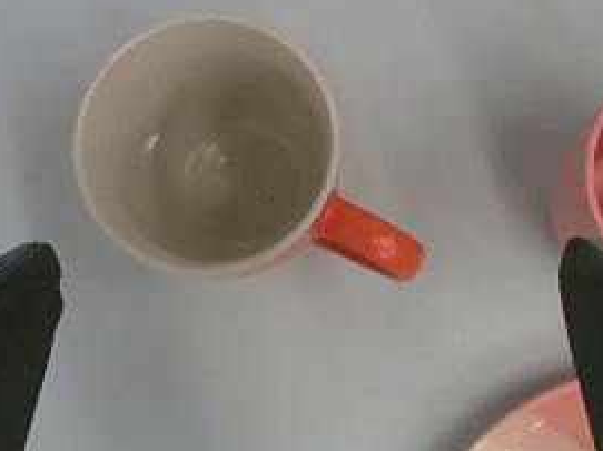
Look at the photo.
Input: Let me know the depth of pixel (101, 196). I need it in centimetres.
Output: about 27cm
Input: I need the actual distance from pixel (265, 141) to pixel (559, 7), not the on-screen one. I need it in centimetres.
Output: about 14cm
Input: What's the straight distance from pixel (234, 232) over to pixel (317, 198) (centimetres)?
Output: about 10cm
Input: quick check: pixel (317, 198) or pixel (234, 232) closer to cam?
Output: pixel (317, 198)
